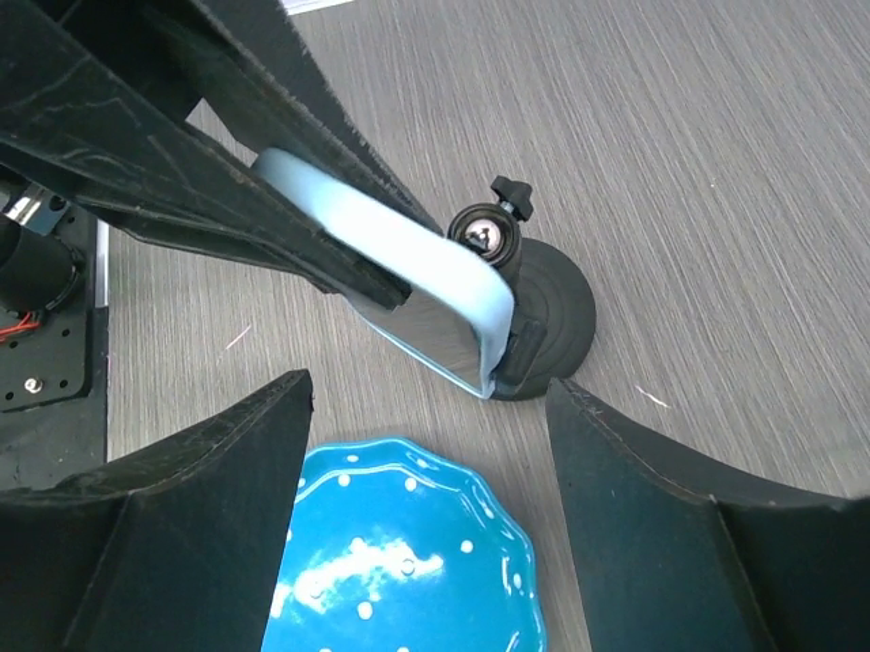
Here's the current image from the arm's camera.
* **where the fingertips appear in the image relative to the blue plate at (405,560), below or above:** above
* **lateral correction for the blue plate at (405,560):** left
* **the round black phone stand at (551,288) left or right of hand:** right
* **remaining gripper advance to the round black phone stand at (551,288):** 16.7 cm
